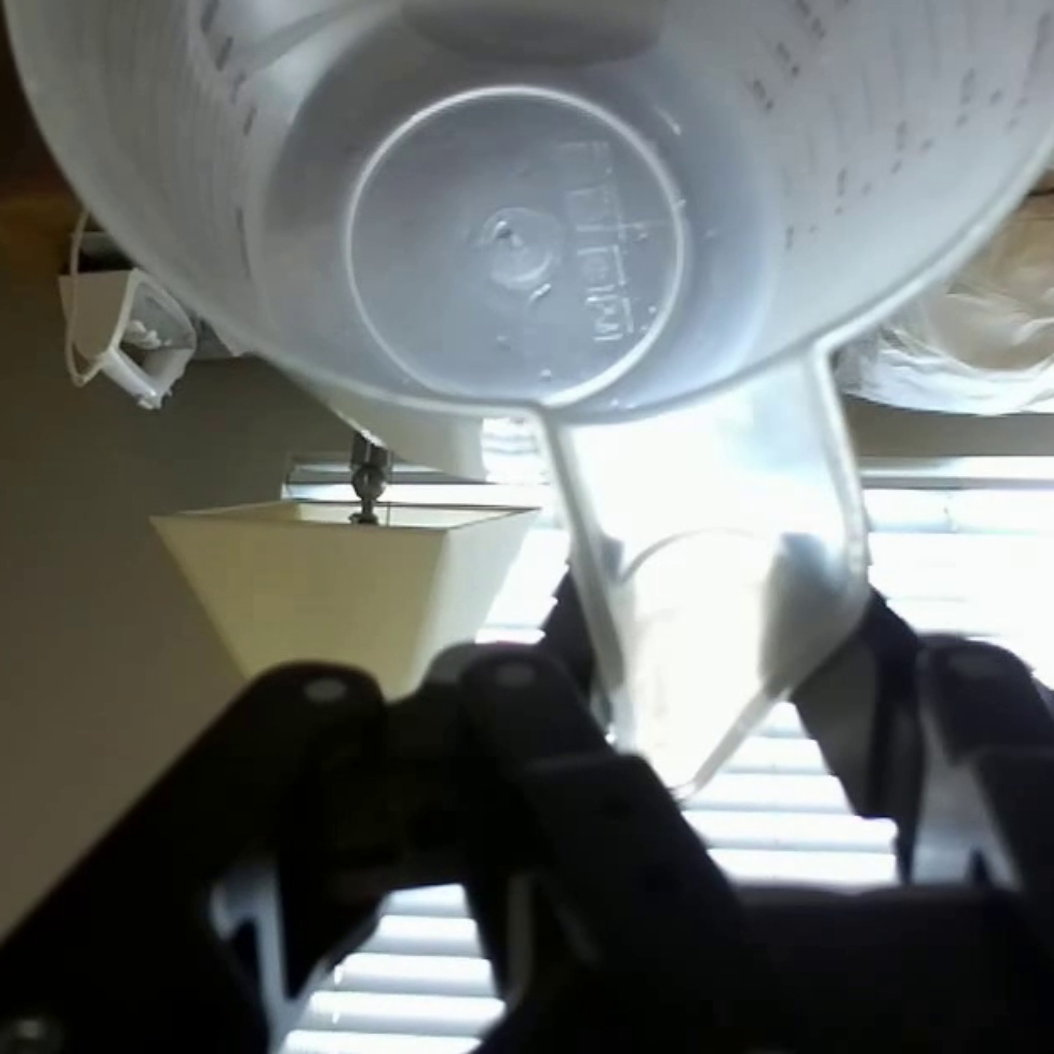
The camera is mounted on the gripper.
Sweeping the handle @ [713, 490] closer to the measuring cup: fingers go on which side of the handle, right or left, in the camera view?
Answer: right
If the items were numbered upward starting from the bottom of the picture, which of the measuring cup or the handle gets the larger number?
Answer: the measuring cup
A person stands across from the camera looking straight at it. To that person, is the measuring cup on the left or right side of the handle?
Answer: right
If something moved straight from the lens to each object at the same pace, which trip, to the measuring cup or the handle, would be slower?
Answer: the measuring cup
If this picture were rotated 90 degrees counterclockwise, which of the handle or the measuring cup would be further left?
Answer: the measuring cup
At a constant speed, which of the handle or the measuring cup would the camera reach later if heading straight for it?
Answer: the measuring cup
